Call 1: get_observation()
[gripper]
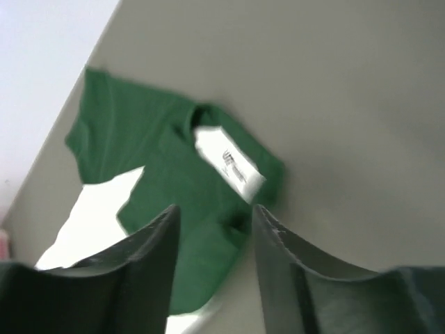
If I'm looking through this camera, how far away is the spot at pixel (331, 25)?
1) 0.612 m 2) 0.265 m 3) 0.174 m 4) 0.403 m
2)

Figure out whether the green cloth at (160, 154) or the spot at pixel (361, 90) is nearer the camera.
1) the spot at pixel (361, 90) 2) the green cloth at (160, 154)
1)

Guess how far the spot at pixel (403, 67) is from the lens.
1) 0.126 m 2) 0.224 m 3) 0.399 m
2)

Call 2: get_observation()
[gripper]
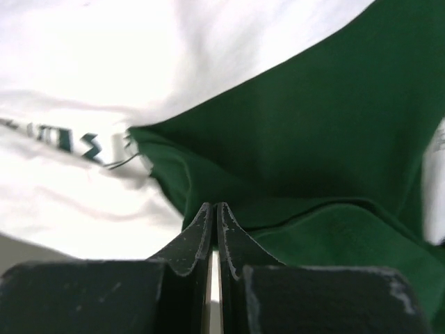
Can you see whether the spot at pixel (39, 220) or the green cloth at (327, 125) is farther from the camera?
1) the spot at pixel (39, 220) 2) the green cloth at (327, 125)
1)

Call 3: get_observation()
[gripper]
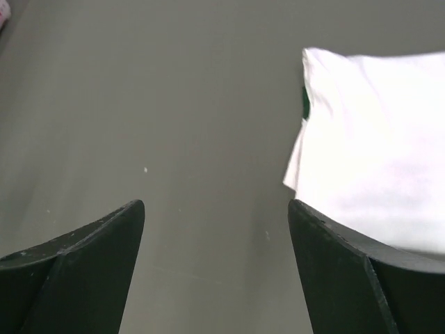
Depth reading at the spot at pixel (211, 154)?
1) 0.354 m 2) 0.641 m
1)

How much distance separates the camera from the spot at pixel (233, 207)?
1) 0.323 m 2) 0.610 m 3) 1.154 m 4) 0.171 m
1)

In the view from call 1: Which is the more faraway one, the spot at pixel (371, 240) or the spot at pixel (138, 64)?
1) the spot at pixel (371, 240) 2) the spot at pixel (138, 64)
2)

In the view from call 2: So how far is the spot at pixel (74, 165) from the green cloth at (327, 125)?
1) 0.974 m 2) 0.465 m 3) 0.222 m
3)

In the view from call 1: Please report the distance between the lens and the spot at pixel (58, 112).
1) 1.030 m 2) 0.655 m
2)

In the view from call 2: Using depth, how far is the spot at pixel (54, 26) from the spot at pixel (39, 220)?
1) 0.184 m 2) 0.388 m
1)

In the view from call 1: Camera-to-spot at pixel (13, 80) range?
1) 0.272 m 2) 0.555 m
2)

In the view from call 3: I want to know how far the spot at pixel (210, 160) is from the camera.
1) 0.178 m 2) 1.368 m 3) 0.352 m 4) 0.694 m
3)

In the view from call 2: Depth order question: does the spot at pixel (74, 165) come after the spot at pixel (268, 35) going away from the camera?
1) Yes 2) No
1)

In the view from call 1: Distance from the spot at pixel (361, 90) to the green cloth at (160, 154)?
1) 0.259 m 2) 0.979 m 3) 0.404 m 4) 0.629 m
1)

